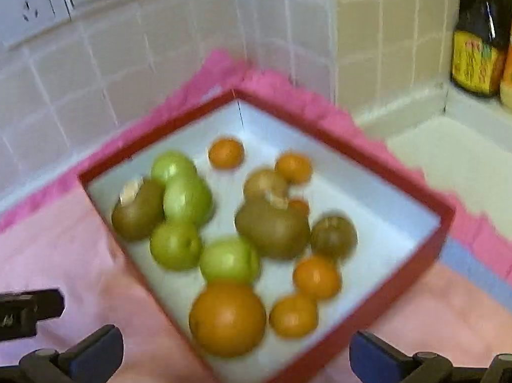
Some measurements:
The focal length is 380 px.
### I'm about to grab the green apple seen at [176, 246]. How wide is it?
50 millimetres

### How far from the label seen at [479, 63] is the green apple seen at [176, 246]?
492 millimetres

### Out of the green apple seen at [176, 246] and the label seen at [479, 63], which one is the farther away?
the label

